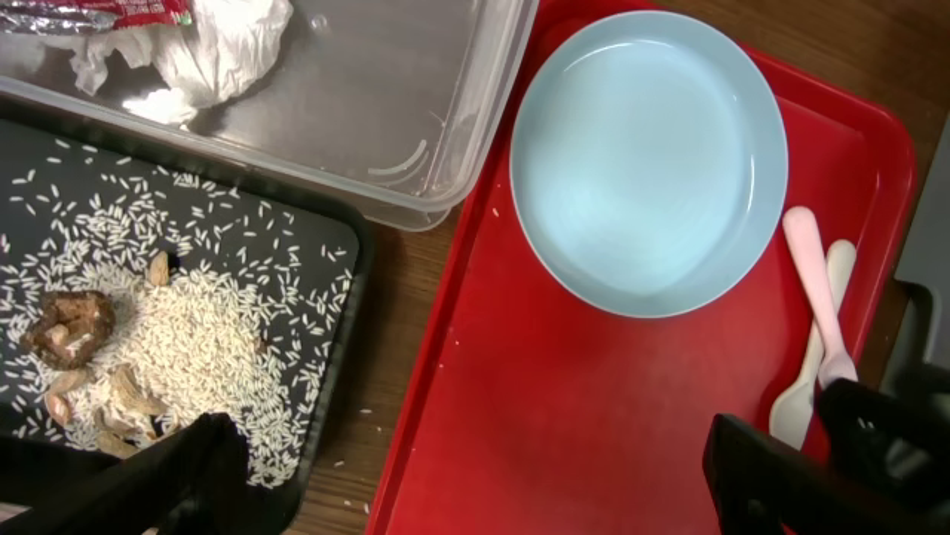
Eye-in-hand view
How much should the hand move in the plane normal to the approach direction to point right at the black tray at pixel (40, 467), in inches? Left by 9.2 inches; down by 5.3 inches
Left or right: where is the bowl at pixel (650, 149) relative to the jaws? Right
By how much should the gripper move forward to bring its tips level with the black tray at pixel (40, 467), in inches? Roughly 4.4 inches
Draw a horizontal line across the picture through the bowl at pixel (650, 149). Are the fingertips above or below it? Below
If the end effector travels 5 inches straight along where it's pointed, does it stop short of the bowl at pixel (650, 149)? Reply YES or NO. YES
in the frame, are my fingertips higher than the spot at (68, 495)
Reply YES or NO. YES
